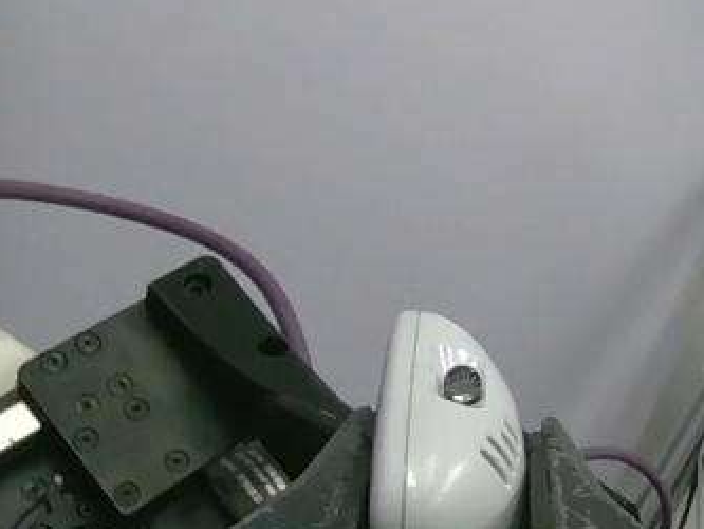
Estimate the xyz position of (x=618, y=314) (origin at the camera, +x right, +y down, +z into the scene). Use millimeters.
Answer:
(255, 47, 843)

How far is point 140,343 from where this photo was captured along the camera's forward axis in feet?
0.868

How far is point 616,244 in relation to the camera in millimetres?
832

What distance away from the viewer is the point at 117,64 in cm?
67.3

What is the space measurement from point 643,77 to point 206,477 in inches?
26.99

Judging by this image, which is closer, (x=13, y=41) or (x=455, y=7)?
(x=13, y=41)

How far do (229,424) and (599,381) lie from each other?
0.649 metres

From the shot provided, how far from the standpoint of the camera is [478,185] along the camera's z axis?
30.39 inches

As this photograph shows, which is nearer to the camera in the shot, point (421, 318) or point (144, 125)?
point (421, 318)

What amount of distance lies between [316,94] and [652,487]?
18.85 inches

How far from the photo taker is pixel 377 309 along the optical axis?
754 mm

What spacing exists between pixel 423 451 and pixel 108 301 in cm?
61.3

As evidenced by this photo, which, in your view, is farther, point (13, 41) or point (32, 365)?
point (13, 41)

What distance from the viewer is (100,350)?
10.30 inches

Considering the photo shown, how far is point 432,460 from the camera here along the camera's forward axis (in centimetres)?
10.3

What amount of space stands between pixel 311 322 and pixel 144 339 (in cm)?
47.5

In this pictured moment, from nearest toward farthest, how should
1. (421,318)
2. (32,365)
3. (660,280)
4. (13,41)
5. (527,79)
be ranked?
(421,318), (32,365), (13,41), (527,79), (660,280)

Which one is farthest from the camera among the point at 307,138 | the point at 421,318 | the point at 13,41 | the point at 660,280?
the point at 660,280

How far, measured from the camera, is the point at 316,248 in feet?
2.396

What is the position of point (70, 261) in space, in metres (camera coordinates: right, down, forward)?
(-0.193, -0.001, 0.681)

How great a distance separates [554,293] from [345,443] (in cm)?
70.9

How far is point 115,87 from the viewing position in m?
0.674

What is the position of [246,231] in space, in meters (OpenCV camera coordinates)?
(-0.076, -0.024, 0.712)
